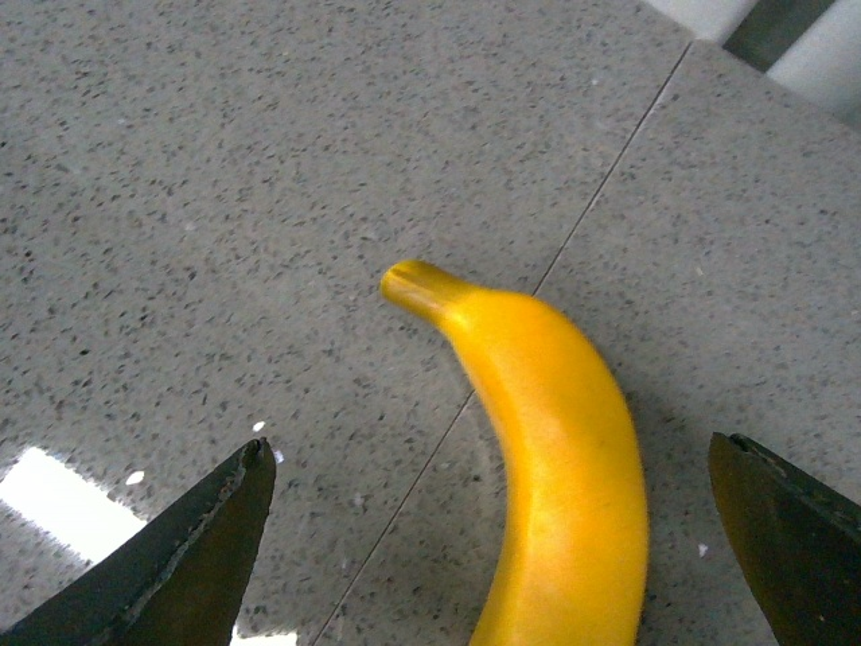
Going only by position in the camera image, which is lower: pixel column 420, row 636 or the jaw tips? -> Pixel column 420, row 636
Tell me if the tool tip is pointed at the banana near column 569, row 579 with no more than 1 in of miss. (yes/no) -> No
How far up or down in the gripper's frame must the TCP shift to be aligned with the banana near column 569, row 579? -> 1.8 in down
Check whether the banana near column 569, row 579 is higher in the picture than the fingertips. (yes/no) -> No
